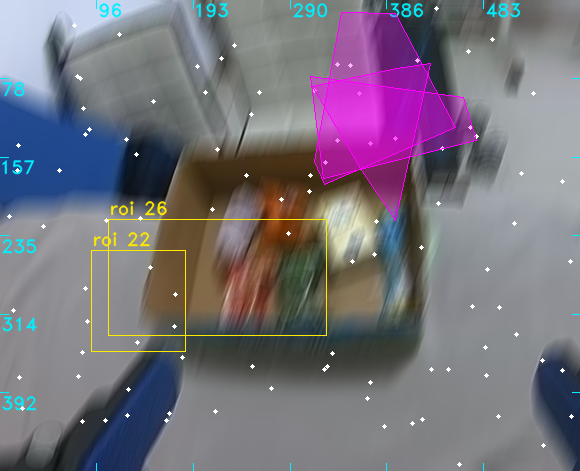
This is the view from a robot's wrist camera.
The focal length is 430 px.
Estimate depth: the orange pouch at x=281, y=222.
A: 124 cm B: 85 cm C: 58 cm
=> C
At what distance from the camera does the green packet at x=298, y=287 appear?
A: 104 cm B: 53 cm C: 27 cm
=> B
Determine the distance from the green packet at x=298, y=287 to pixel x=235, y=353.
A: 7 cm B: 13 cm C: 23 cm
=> B
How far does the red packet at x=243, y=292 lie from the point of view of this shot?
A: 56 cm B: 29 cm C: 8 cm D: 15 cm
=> A
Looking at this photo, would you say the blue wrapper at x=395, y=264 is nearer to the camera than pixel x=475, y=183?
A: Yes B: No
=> A
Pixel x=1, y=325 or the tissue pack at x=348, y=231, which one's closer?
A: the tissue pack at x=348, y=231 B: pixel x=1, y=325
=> A
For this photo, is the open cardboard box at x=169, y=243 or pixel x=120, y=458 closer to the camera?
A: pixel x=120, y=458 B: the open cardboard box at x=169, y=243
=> A
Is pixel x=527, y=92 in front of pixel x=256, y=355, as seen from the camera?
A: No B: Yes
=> A
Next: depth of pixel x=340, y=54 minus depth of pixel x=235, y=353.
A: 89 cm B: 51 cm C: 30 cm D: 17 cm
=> B
